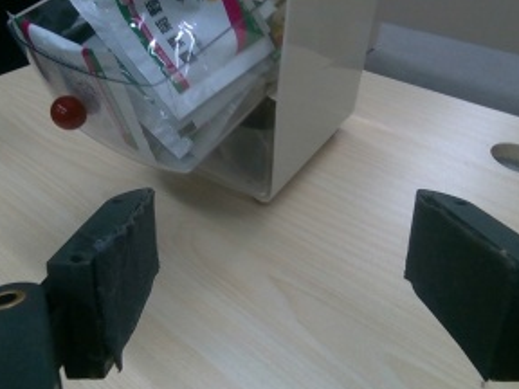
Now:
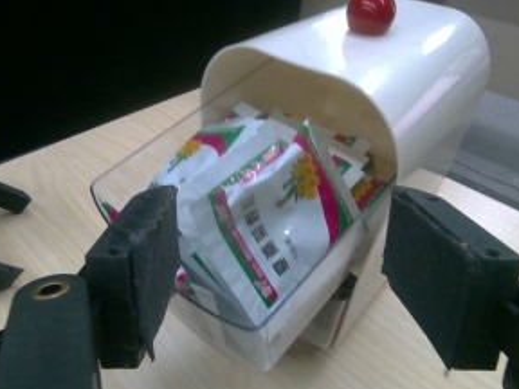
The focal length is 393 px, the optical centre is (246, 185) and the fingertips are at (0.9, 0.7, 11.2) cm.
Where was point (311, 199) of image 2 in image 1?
[213, 0]
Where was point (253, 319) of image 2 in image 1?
[164, 101]
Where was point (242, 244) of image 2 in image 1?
[146, 31]
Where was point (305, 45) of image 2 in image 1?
out of view
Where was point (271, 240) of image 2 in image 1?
[176, 33]
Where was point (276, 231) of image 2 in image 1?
[180, 25]
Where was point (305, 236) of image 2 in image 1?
[210, 35]
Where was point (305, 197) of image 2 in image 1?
out of view
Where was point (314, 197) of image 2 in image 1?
out of view
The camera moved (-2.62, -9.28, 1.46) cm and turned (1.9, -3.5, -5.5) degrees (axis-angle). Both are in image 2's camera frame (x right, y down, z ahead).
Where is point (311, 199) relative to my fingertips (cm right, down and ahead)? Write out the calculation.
In image 1: (213, 0)
Lens distortion: small
With the camera's turn undone = (213, 0) rotated by (-1.9, 3.5, 5.5) degrees = (254, 15)
Parallax in y = 15 - 199 = -184 px
Pixels from centre = 15 - 185 = -170 px
Depth = (focal length * move down - pixels from centre * move ahead) / parallax = (393 * (-9.28) - (-170) * 1.46) / (-184) = (-3647.04 - (-248.2)) / (-184) = -3398.84 / (-184) = 18.5 cm
Right of the camera = (x - centre x) * depth / focal length = (311 - 246) * 18.5 / 393 = 3.1 cm
Down from the camera = (y - centre y) * depth / focal length = (199 - 185) * 18.5 / 393 = 0.7 cm
Offset = (right, down, depth) - fingertips = (3.1, 0.7, 18.5) - (0.9, 0.7, 11.2) = (2.2, 0.0, 7.3) cm
Between the fingers? no
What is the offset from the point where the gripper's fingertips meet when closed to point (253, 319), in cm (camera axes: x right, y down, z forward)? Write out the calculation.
In image 1: (164, 101)
Lens distortion: small
With the camera's turn undone = (164, 101) rotated by (-1.9, 3.5, 5.5) degrees = (197, 109)
Parallax in y = 109 - 319 = -210 px
Pixels from centre = 109 - 185 = -76 px
Depth = (focal length * move down - pixels from centre * move ahead) / parallax = (393 * (-9.28) - (-76) * 1.46) / (-210) = (-3647.04 - (-110.96)) / (-210) = -3536.08 / (-210) = 16.8 cm
Right of the camera = (x - centre x) * depth / focal length = (253 - 246) * 16.8 / 393 = 0.3 cm
Down from the camera = (y - centre y) * depth / focal length = (319 - 185) * 16.8 / 393 = 5.7 cm
Offset = (right, down, depth) - fingertips = (0.3, 5.7, 16.8) - (0.9, 0.7, 11.2) = (-0.6, 5.0, 5.6) cm
Between the fingers? no
